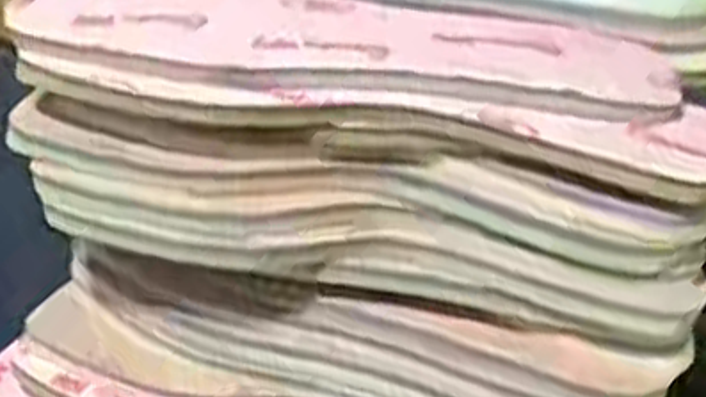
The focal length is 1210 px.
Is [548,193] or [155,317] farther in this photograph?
[155,317]

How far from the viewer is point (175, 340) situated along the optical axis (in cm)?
47.6

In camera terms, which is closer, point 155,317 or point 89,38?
point 89,38

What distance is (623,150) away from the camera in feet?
1.323

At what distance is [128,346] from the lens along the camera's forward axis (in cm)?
49.3

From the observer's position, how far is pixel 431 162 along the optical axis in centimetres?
41.9

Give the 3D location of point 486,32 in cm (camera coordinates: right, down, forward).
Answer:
(4.9, -6.1, 44.6)

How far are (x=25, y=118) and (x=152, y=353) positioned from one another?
0.111 metres

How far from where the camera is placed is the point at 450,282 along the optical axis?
0.439 meters

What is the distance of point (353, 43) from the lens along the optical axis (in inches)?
16.69

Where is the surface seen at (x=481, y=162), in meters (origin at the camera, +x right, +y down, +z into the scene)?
(0.044, -0.012, 0.415)

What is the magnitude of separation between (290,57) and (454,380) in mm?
136

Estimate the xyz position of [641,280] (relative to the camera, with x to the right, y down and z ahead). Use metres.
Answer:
(0.099, 0.028, 0.420)

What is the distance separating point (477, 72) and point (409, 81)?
25 mm

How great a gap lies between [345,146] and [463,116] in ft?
0.138

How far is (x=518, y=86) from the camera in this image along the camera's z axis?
1.363ft

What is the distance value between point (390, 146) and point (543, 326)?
0.086m

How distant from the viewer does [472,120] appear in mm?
408

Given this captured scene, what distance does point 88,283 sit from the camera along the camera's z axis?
50.9cm

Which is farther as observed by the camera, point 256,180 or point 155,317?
point 155,317

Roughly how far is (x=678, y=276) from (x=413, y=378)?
10.4 cm
